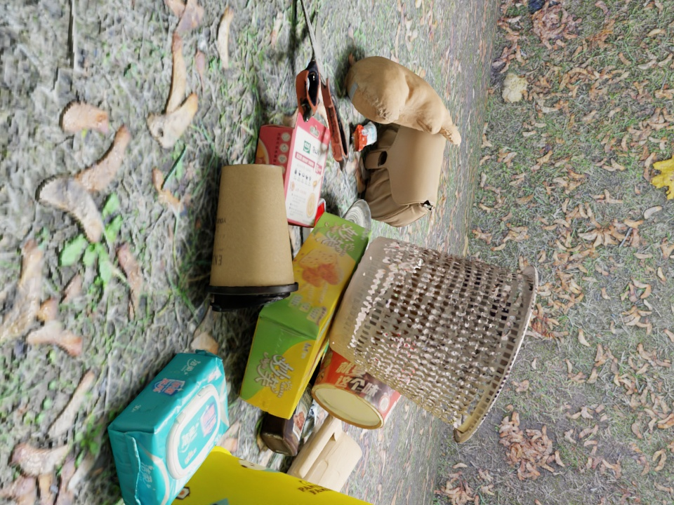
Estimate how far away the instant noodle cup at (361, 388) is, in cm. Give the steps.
Opposite edges: (317, 374), (387, 416)
Real size across the view: about 11.3 cm
Size in the image = sqrt((387 - 317)^2 + (416 - 374)^2) = 82 px
Focal length: about 640 px
Depth = focal length * real size / size in the image = 640 * 11.3 / 82 = 88.2 cm
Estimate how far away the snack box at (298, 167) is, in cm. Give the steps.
Opposite edges: (301, 113), (286, 218)
Real size across the view: about 12.6 cm
Size in the image = sqrt((301 - 286)^2 + (218 - 113)^2) = 106 px
Depth = focal length * real size / size in the image = 640 * 12.6 / 106 = 76.1 cm
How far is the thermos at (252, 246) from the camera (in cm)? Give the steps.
Opposite edges: (236, 164), (255, 306)
Real size across the view: about 14.4 cm
Size in the image = sqrt((255 - 236)^2 + (306 - 164)^2) = 143 px
Depth = focal length * real size / size in the image = 640 * 14.4 / 143 = 64.4 cm
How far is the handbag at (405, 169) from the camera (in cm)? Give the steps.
Opposite edges: (402, 125), (402, 227)
Real size across the view: about 17.6 cm
Size in the image = 227 - 125 = 102 px
Depth = focal length * real size / size in the image = 640 * 17.6 / 102 = 110.4 cm
